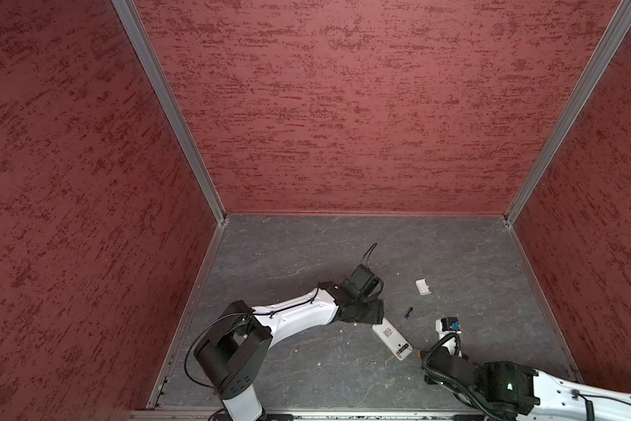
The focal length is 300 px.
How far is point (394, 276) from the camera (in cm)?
105.3
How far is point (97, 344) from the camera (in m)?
0.667
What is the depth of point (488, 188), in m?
1.171
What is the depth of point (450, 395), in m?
0.817
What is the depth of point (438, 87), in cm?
87.2
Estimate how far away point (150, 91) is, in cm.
85.0
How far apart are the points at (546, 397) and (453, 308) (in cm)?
48.5
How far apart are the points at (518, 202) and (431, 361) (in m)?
0.875
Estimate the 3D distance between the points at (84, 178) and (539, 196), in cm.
132.6
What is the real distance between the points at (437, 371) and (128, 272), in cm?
76.1
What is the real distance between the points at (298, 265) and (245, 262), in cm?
19.0
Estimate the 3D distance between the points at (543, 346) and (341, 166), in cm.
86.2
